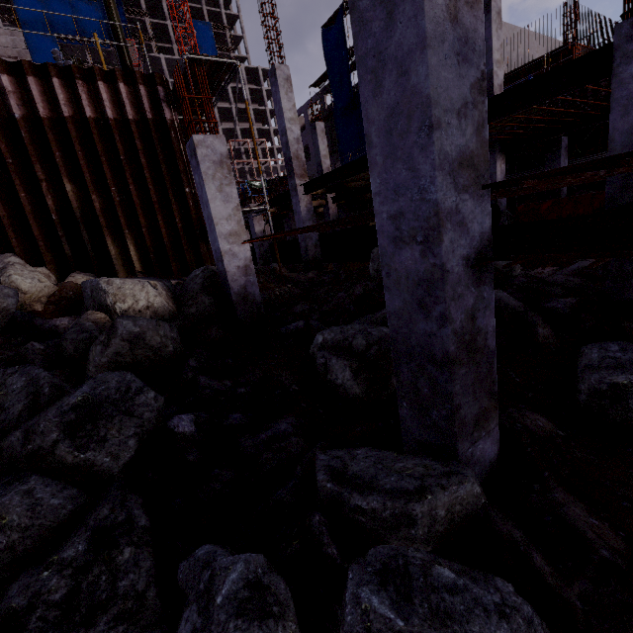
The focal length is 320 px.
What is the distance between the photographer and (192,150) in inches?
235

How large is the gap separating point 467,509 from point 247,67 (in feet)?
288

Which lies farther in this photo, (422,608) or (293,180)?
(293,180)

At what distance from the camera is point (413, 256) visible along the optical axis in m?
2.35

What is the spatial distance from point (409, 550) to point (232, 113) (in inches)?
3216

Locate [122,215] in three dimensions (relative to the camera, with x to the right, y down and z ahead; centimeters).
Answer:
(-564, -294, 918)

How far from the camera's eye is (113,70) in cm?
870

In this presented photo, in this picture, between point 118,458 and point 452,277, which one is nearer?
point 452,277

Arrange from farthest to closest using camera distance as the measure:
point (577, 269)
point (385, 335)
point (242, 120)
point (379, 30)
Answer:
point (242, 120), point (577, 269), point (385, 335), point (379, 30)

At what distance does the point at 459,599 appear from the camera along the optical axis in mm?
1398

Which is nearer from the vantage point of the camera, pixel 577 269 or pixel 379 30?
pixel 379 30

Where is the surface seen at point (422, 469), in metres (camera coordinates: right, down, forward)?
(0.78, 1.12, 2.32)

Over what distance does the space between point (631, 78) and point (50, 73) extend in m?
12.1

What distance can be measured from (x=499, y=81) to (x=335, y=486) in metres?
13.5

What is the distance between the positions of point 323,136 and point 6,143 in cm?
1471

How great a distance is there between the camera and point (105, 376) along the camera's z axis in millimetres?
3395

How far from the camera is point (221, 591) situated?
4.92 ft

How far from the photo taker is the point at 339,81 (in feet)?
111

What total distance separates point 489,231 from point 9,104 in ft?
36.8

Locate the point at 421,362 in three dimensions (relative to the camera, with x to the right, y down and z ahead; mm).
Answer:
(861, 376, 2586)

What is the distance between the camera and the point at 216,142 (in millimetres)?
5961

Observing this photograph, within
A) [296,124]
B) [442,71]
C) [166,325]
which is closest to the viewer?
[442,71]

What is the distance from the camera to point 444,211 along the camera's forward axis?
210cm
